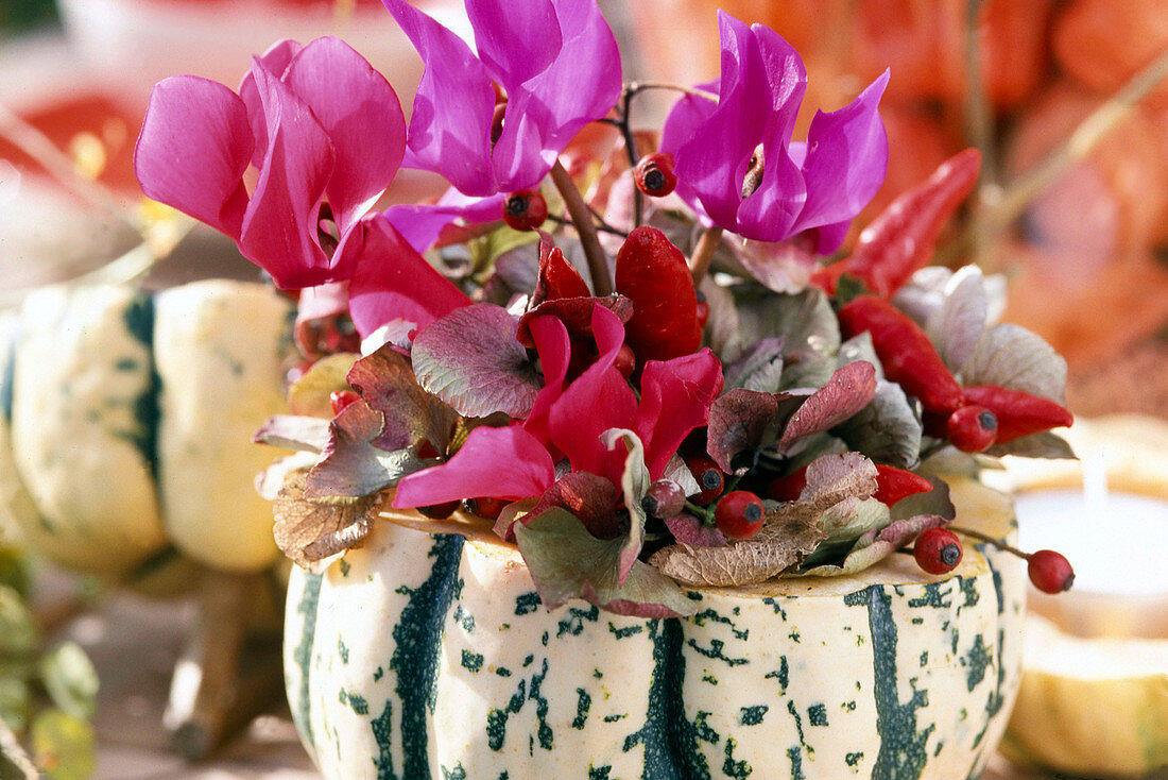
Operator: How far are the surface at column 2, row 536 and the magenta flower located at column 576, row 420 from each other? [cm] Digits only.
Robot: 21
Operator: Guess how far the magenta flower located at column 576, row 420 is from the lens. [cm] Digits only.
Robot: 24
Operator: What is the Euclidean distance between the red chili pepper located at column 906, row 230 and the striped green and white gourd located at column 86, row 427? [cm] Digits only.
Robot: 20
